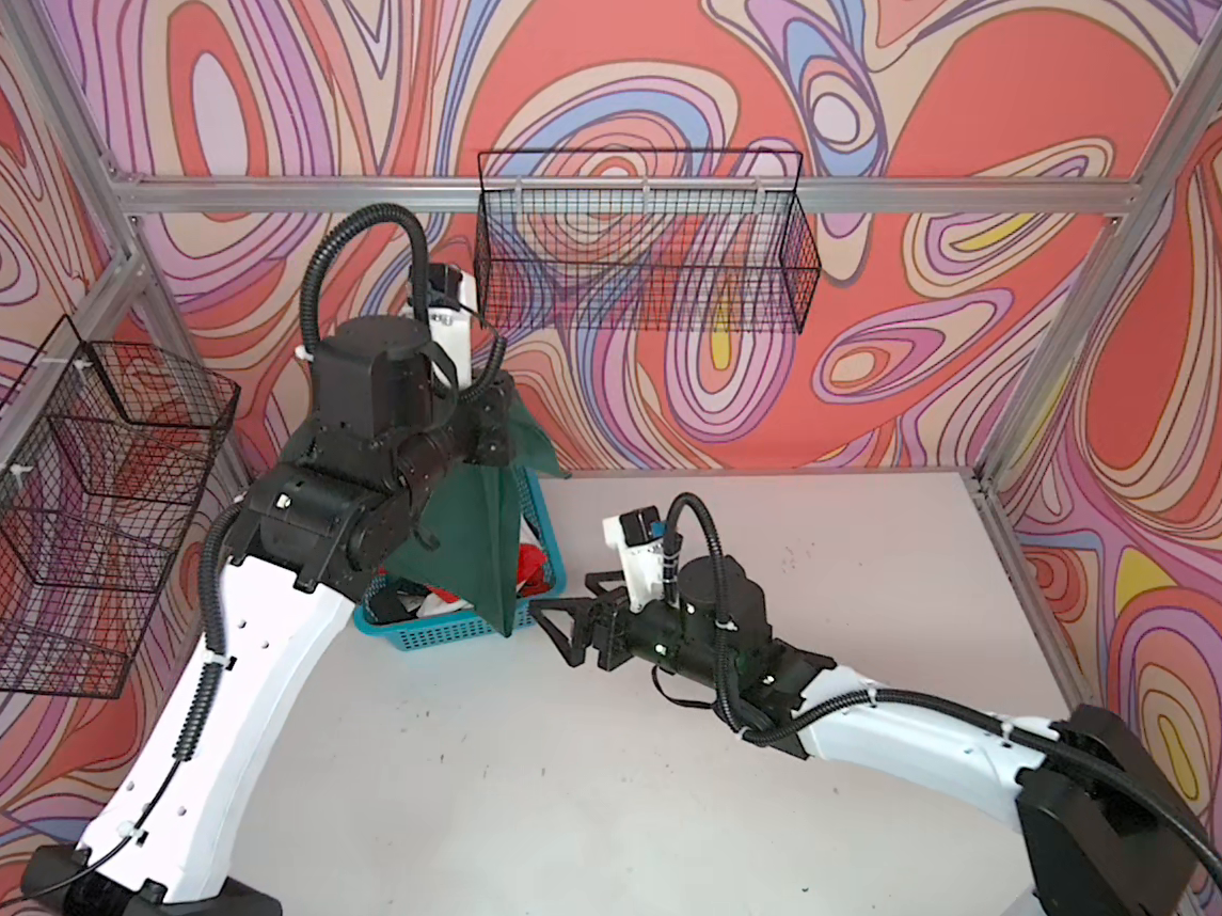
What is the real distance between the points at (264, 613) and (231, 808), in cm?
10.9
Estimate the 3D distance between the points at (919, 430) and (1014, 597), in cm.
30.0
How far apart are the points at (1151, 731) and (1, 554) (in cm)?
124.9
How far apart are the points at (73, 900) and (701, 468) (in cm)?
103.7
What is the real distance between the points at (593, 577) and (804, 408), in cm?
55.6
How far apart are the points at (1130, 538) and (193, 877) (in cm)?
105.9
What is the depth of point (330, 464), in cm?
48.8
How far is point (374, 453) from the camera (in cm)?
47.4
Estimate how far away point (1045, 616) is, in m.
1.132
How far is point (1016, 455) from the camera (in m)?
1.230
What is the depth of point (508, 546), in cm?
113.5
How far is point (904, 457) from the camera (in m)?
1.291
